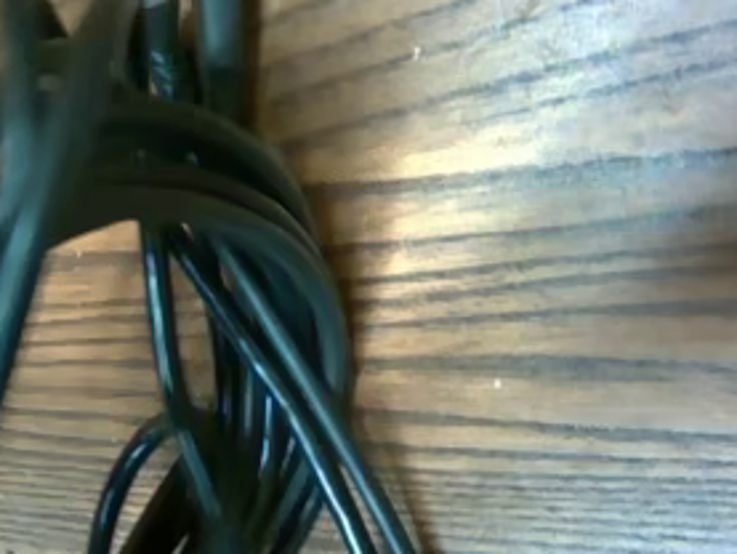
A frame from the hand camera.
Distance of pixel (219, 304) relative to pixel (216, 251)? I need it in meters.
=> 0.010 m
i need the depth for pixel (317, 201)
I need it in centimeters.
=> 15.7 cm
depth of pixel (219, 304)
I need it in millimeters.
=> 148 mm
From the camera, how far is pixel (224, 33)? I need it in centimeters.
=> 15.0 cm
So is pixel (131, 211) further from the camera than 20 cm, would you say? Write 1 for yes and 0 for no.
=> 0
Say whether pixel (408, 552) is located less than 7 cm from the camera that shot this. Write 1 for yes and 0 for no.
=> 0
